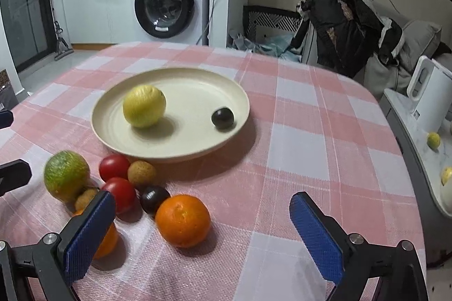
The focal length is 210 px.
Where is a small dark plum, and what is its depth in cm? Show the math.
Position in the image: (222, 118)
Opposite edges: (213, 124), (233, 114)
Size in pixels = √((233 − 213)² + (124 − 114)²) = 22 px
True size ≈ 2.5 cm
Distance from the camera = focal length × true size / size in pixels = 210 × 2.5 / 22 = 23.9 cm
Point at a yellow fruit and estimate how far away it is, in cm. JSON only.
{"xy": [144, 105], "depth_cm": 22.0}
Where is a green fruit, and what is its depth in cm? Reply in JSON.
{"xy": [66, 174], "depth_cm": 14.6}
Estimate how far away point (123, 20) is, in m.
1.542
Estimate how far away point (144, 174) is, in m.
0.172
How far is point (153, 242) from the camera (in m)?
0.150
